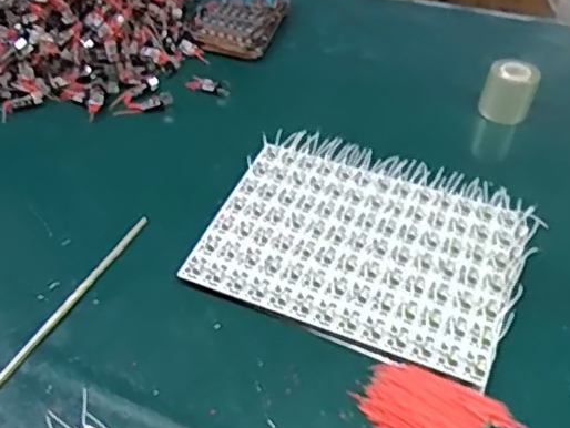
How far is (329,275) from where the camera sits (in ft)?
2.28

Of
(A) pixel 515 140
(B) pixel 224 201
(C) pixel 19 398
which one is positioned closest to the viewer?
(C) pixel 19 398

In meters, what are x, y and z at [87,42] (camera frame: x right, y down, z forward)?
(-0.289, -0.251, 0.970)

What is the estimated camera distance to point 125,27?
1007 mm

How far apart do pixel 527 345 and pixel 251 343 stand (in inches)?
9.94

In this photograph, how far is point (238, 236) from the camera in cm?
72.6

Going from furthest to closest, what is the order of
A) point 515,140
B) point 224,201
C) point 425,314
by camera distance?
point 515,140 → point 224,201 → point 425,314

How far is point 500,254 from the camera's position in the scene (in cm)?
74.1

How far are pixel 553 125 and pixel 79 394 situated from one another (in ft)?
2.44

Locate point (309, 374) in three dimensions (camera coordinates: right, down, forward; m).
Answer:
(0.021, 0.142, 0.620)

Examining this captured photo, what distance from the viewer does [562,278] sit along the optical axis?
0.74 metres

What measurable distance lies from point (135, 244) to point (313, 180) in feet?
0.73

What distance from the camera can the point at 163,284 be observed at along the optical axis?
68.3cm

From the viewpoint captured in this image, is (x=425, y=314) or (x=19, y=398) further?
(x=425, y=314)

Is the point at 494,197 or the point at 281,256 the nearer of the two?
the point at 281,256

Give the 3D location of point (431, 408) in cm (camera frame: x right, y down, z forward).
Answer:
(12.0, 16.1, 59.2)

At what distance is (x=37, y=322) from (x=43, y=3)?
0.54 meters

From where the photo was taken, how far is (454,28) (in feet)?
3.81

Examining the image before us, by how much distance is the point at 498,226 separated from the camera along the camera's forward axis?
2.536ft

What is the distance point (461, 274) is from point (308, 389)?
207mm

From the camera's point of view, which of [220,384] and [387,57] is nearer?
[220,384]

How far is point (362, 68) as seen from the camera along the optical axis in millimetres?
1051

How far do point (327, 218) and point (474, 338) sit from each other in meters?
0.20
